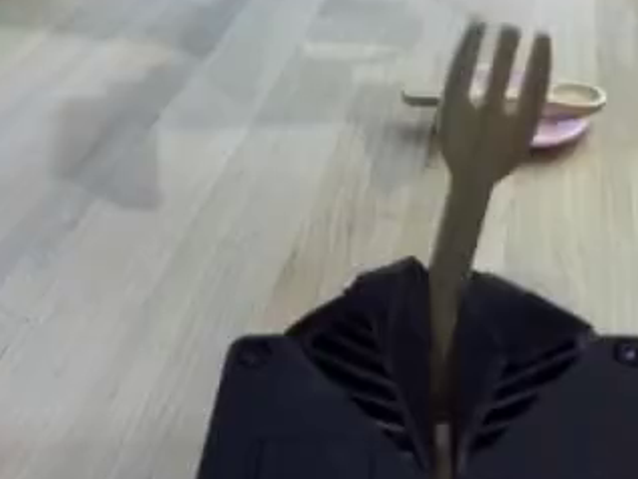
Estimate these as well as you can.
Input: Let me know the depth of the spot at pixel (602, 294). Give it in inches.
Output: 11.8 inches
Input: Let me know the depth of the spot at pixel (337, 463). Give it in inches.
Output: 4.7 inches
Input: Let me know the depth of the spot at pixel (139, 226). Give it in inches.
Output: 13.1 inches
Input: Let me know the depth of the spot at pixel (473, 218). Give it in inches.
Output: 6.9 inches
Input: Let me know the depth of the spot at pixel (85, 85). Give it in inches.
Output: 16.4 inches
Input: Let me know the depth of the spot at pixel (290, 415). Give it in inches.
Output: 5.1 inches
